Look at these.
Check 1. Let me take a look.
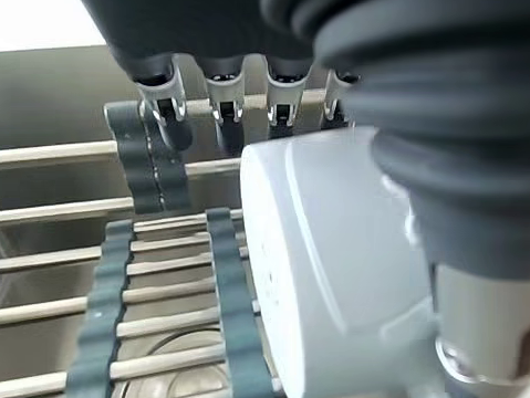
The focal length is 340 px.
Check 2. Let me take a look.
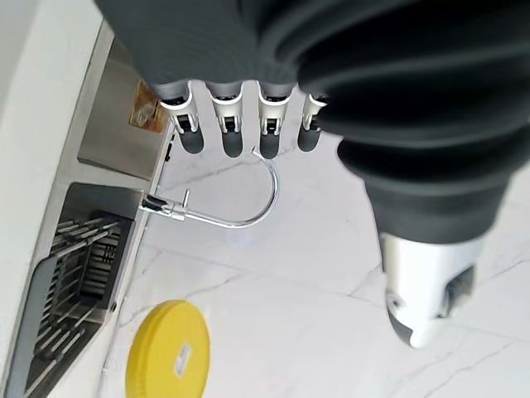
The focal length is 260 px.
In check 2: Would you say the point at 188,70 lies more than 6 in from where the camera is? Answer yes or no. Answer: No.
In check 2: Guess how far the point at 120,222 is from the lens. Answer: 21.0 in.
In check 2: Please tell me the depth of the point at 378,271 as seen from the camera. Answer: 33.4 in.
